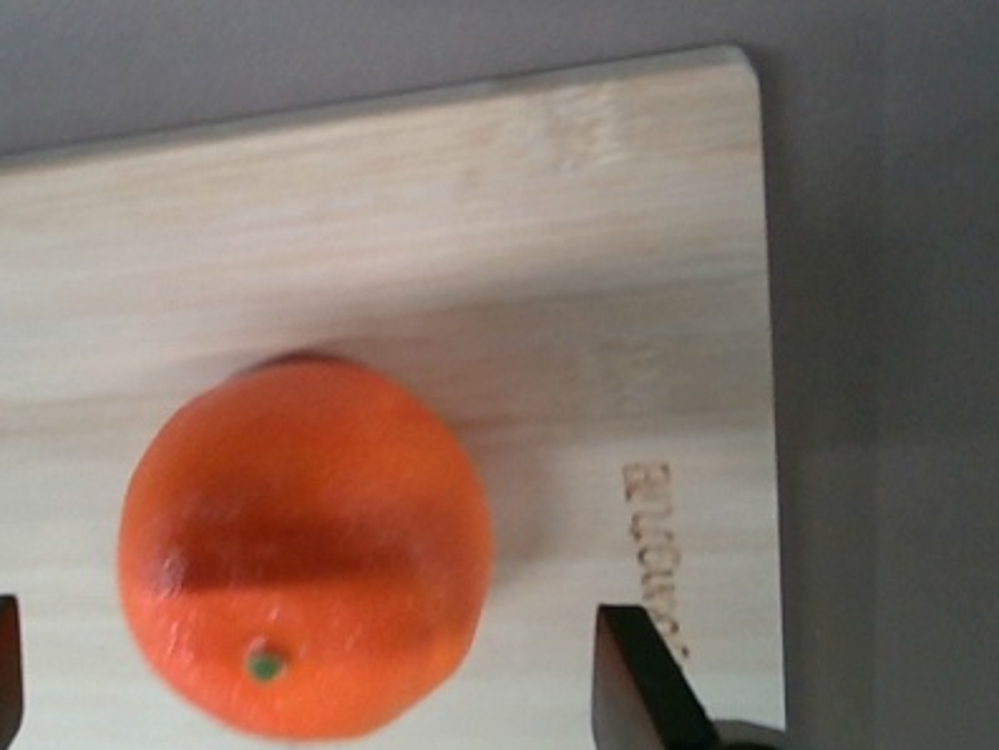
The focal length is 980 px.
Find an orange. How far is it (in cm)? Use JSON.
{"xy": [305, 547], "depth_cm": 17.5}
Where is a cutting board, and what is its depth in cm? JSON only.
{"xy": [187, 328], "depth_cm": 21.8}
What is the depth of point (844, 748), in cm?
25.3
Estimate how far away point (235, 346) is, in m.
0.218
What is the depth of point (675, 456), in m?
0.210
